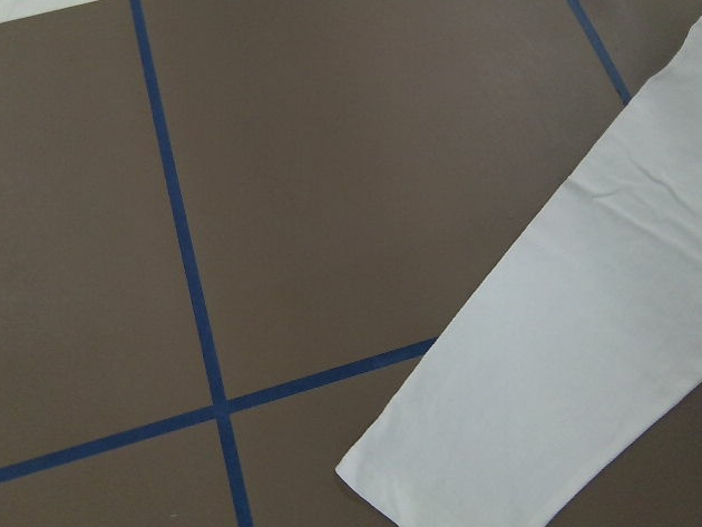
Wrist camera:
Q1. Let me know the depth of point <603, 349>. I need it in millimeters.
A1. approx. 389 mm

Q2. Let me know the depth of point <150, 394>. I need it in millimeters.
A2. approx. 373 mm

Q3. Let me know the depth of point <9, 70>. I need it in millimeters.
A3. approx. 456 mm

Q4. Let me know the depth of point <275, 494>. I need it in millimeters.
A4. approx. 354 mm

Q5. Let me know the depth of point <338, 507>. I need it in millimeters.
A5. approx. 352 mm

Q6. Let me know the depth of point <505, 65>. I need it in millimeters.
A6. approx. 467 mm

